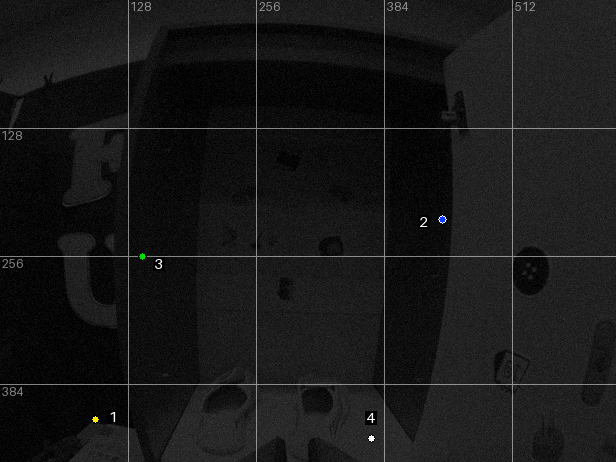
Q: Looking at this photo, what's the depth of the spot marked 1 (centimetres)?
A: 65.8 cm.
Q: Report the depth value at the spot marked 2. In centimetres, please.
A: 39.7 cm.
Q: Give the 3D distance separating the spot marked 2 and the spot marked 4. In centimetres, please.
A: 35.0 cm.
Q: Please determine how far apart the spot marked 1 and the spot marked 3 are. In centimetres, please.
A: 74.4 cm.
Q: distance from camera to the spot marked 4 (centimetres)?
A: 38.1 cm.
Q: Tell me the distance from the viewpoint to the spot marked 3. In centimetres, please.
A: 33.6 cm.
